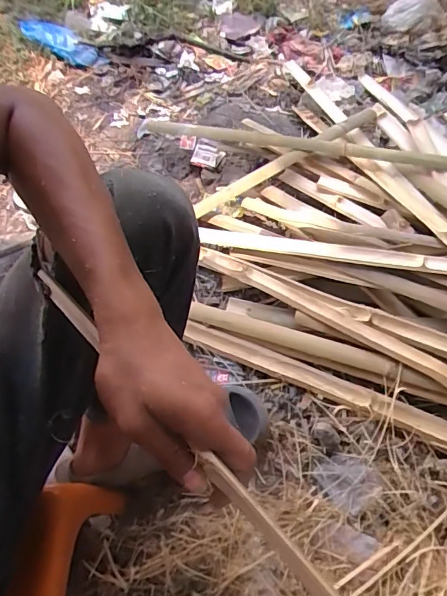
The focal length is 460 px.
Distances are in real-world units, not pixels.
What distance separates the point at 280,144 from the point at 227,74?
375mm

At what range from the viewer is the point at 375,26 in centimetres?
137.4

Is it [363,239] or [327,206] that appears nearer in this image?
[363,239]

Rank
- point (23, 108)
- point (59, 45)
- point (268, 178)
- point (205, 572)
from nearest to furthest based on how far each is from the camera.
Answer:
point (23, 108) < point (205, 572) < point (268, 178) < point (59, 45)

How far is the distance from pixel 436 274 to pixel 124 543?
684 mm

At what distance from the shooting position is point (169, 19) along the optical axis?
135.0cm

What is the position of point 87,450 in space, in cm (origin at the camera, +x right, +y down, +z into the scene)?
(-19.6, 22.0, 67.8)

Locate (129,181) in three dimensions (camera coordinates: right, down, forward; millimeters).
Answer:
(-90, -112, 443)

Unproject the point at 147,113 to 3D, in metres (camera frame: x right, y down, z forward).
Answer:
(-0.196, -0.479, 1.185)

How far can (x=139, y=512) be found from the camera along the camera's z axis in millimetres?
748

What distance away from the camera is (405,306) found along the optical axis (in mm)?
851

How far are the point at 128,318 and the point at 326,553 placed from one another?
21.33 inches

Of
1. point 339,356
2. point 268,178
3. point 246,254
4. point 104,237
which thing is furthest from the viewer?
point 268,178

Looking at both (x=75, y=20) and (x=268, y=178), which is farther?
(x=75, y=20)

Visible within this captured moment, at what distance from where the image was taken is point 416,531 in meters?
0.695

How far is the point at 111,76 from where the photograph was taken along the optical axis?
1.240 m

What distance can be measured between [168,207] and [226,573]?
0.513m

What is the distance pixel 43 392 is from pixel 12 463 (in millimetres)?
75

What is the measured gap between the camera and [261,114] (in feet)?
4.057

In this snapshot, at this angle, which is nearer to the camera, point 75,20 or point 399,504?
point 399,504

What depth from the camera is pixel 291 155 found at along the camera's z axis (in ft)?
3.413

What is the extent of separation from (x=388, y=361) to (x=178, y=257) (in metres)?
0.501

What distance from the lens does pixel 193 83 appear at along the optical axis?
4.113 feet
